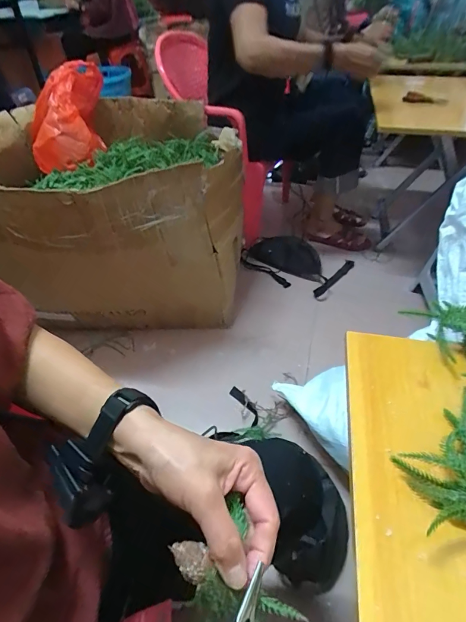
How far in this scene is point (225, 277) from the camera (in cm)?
105.0

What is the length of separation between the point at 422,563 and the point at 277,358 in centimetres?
80.3

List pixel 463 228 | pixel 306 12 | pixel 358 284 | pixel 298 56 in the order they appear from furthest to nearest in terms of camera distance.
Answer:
pixel 306 12, pixel 358 284, pixel 298 56, pixel 463 228

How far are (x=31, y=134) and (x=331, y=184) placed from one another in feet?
3.560

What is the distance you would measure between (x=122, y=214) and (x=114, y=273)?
0.520 feet

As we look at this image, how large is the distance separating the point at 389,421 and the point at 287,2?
1225mm

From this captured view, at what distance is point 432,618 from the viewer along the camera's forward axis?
248 mm

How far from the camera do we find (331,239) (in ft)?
4.842

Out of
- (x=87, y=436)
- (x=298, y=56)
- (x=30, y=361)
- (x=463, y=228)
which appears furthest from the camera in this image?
(x=298, y=56)

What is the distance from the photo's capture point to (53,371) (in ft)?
1.074

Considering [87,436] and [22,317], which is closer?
[87,436]

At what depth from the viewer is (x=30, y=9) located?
2060mm

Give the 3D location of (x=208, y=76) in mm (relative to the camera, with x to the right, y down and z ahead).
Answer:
(-80, -784, 1216)

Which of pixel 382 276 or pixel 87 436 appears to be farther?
pixel 382 276

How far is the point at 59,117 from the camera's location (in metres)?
1.108

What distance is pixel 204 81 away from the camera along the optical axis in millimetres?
1218

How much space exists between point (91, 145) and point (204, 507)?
1.138 m

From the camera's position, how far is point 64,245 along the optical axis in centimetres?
81.1

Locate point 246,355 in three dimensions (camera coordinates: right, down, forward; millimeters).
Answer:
(40, 133, 1079)

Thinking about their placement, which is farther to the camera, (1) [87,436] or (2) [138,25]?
(2) [138,25]

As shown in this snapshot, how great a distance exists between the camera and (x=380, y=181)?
1901 millimetres

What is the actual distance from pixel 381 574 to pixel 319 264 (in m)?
1.210

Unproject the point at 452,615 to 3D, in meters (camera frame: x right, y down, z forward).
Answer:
(0.150, 0.208, 0.249)
